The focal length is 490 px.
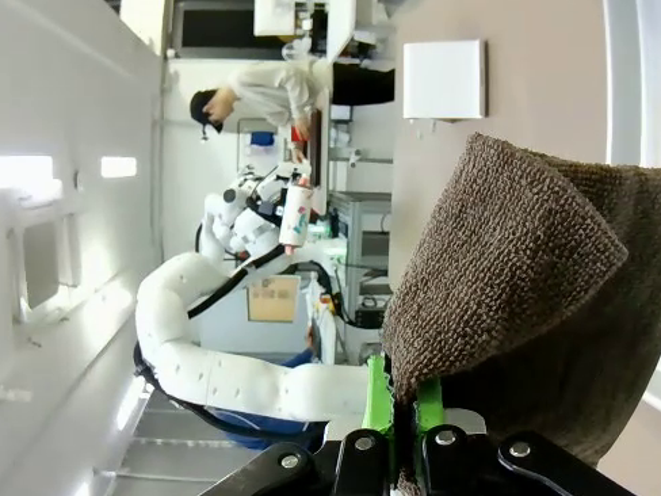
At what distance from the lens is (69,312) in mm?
3179

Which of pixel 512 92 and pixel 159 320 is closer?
pixel 512 92

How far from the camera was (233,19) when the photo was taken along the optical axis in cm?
550.6

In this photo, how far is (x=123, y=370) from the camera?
172.23 inches

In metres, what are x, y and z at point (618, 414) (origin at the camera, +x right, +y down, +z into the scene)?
(0.097, 0.055, 0.140)

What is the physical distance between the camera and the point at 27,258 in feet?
8.462

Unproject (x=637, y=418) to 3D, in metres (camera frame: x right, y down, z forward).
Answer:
(0.241, 0.132, 0.320)

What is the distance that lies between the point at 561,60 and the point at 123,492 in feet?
13.831

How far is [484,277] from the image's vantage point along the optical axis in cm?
11.1

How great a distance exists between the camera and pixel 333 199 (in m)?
2.668

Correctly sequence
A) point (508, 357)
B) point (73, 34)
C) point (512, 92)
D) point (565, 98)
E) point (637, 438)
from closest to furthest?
point (508, 357), point (637, 438), point (565, 98), point (512, 92), point (73, 34)

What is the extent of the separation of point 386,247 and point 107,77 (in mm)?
2907

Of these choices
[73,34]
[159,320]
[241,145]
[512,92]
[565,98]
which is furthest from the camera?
[241,145]

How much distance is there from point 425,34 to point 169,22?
546.3 centimetres

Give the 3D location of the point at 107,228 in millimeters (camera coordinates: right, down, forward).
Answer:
(-1939, -169, 4013)

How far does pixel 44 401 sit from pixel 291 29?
384.0 cm

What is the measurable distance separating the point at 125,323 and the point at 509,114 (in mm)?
4543

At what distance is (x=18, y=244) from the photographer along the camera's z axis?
7.948 ft

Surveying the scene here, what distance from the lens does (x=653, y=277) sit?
127 millimetres

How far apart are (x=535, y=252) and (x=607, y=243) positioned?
0.060ft

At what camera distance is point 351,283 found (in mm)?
2331

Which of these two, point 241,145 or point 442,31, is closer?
point 442,31
